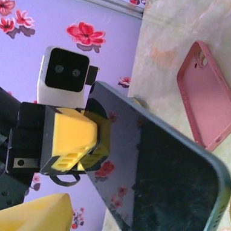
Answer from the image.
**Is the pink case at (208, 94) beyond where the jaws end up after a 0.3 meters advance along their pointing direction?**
no

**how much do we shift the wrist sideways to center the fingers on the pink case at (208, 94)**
right 76 millimeters

